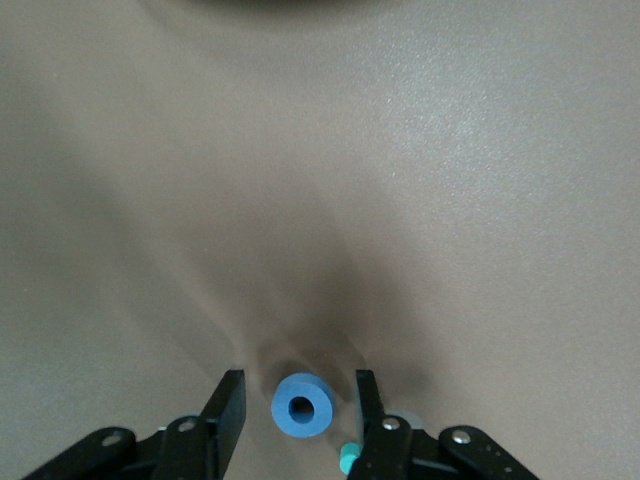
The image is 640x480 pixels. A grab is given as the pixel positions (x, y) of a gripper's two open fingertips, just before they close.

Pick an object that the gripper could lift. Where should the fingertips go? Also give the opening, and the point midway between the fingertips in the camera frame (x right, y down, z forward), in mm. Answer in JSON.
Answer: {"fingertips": [[250, 384], [360, 420]], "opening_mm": 47, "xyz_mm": [-8, 65, 158]}

